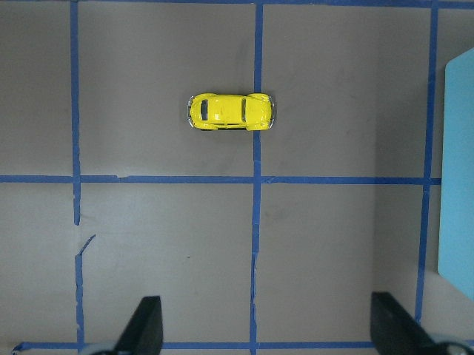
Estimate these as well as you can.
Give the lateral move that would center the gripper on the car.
4.7 cm left.
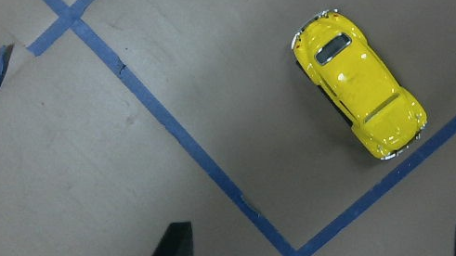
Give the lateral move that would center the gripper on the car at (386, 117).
5.3 cm right.
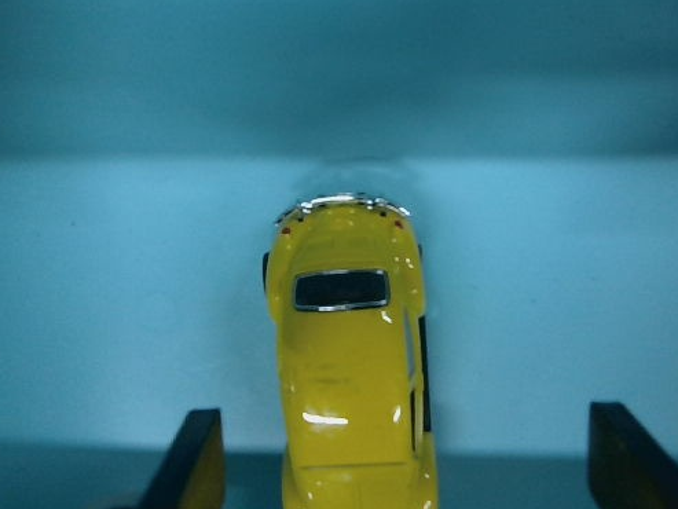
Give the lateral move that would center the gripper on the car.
1.5 cm left.
